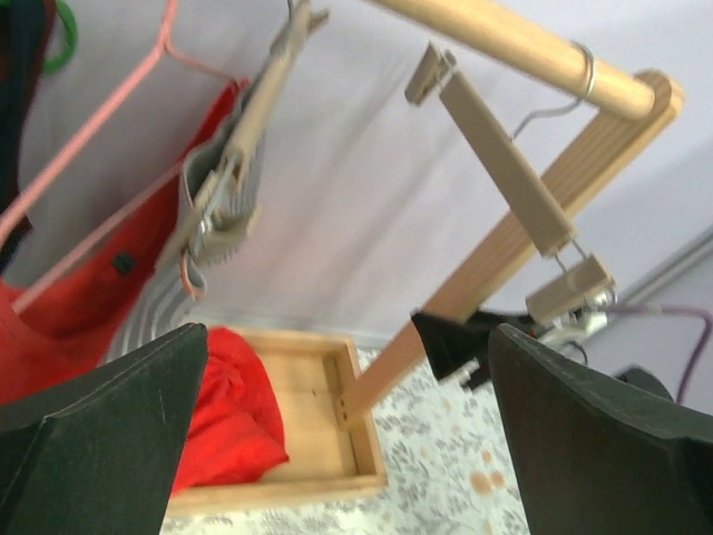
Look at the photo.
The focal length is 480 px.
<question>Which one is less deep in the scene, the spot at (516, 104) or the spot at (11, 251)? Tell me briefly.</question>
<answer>The spot at (11, 251) is closer to the camera.</answer>
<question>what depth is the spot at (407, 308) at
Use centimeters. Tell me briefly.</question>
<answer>It's about 84.1 cm away.</answer>
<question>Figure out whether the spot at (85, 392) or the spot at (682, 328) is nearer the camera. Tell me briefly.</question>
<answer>It's the spot at (85, 392).</answer>
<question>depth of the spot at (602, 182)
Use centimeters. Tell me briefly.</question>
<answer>Its depth is about 39.2 cm.</answer>
